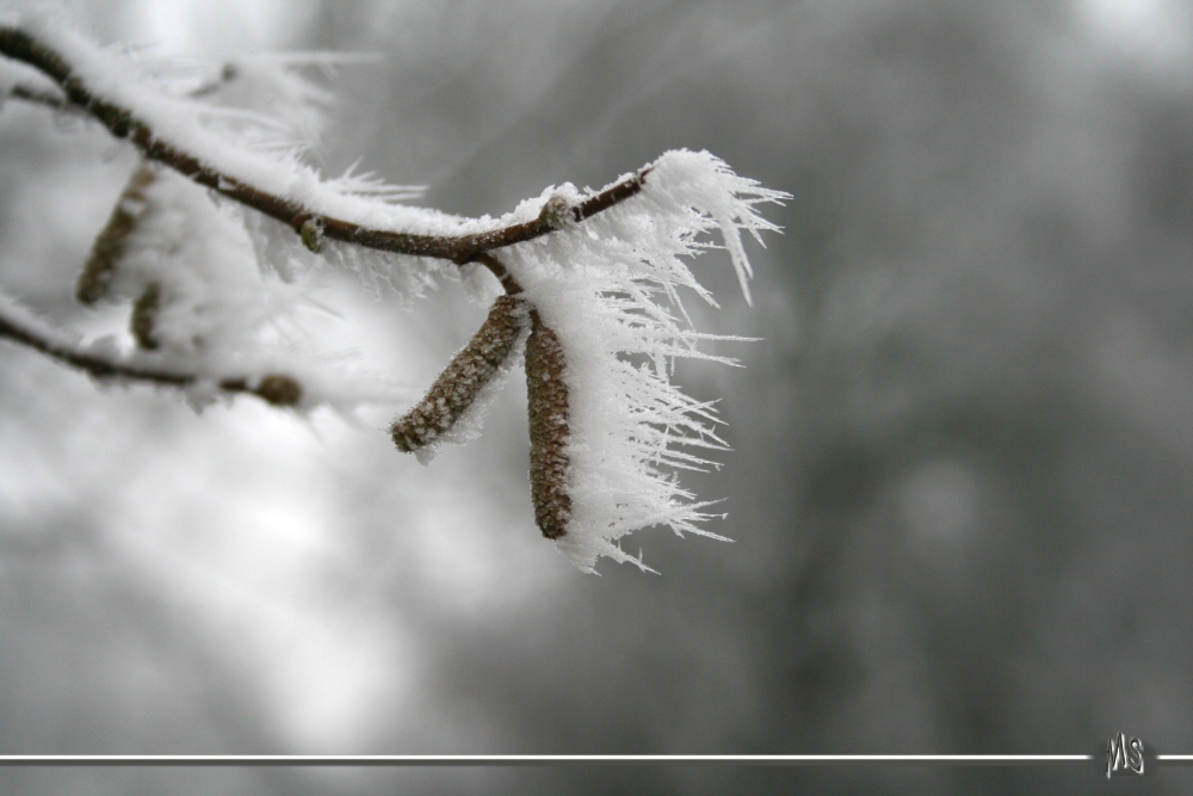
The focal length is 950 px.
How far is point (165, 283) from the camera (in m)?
0.10
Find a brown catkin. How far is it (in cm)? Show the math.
Location: (548, 427)
Opposite edges: (533, 310), (552, 537)
Size in the image = √((552 − 533)² + (537 − 310)²) = 228 px
True size ≈ 2.5 cm
Depth = focal length × true size ÷ size in the image = 950 × 2.5 ÷ 228 = 10.4 cm
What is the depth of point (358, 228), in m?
0.10
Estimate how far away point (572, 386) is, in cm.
10.8
